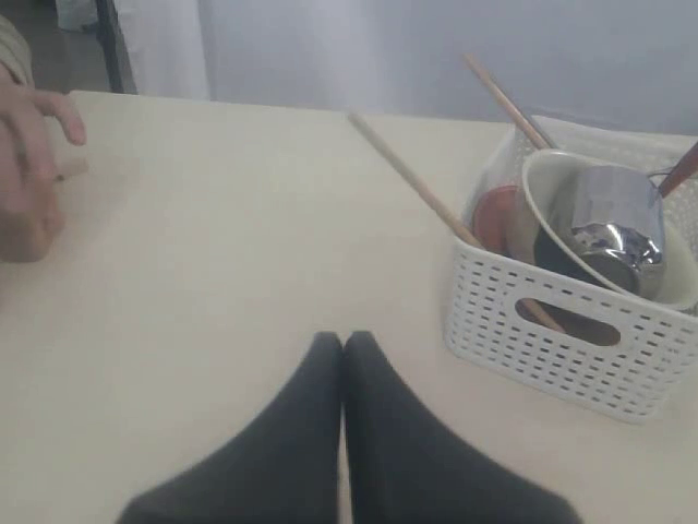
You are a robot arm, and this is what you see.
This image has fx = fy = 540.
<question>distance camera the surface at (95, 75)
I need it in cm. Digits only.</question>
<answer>103.8</answer>
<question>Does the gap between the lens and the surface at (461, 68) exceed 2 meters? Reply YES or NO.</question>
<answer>NO.</answer>
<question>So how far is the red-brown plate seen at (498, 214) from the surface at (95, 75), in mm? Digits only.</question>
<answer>934</answer>
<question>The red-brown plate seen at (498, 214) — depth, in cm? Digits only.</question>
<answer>37.4</answer>
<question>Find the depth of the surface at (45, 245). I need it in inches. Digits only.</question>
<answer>16.8</answer>
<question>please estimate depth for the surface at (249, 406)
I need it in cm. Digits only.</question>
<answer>32.4</answer>
